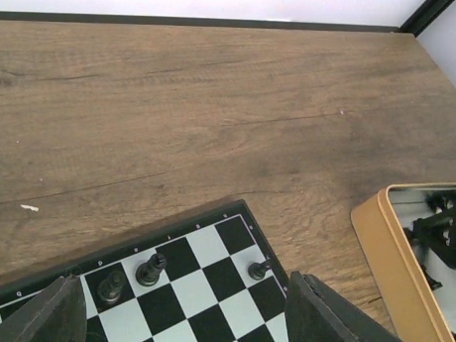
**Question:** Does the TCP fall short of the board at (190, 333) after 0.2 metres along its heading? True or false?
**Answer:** False

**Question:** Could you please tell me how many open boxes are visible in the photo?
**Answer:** Just one

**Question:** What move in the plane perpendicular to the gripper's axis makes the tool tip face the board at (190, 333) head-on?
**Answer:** Right: 0.004 metres; down: 0.183 metres

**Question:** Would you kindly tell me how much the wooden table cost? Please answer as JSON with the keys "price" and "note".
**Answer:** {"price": null, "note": "The price of the table can't be told from the photo."}

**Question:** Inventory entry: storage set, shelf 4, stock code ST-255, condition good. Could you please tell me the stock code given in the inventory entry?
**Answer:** The stock code is ST-255.

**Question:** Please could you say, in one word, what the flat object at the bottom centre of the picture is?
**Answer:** Chessboard

